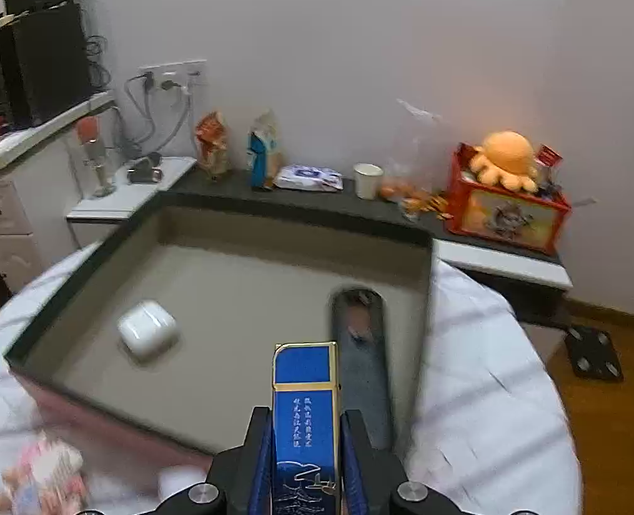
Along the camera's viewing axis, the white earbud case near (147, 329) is 27.3 centimetres out.
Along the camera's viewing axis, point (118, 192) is 109.1 centimetres out.
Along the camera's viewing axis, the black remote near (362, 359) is 26.4 centimetres out.
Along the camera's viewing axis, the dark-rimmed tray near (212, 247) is 38.8 centimetres out.
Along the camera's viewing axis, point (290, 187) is 114.7 centimetres out.
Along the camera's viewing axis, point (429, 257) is 32.2 centimetres out.
